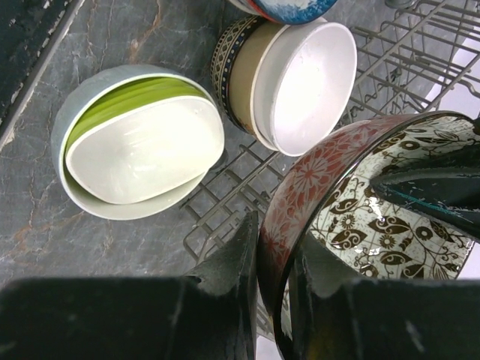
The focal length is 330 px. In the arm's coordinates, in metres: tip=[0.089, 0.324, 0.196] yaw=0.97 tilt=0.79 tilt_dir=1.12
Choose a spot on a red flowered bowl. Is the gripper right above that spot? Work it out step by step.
Red flowered bowl: at (327, 164)
Where the gripper would land: (135, 107)
Gap right in the image ≈ 0.000 m
Gap up in the image ≈ 0.047 m (as if seen from straight overhead; perspective puts the point's pixel below the landing spot)
Image right, in the arm's axes = (cos(yaw), sin(yaw)) = (cos(0.97), sin(0.97)) = (0.565, 0.825)
Image up, in the arm's axes = (-sin(yaw), cos(yaw)) = (-0.825, 0.565)
Move = gap right × image right + gap up × image up = 0.000 × (0.565, 0.825) + 0.047 × (-0.825, 0.565) = (-0.039, 0.027) m
Goal = tip + move = (0.089, 0.324) + (-0.039, 0.027) = (0.050, 0.351) m
Length of the move = √((-0.039)² + 0.027²) = 0.047 m
Lined up (within 0.02 m)? 0.047 ≥ 0.02, so no
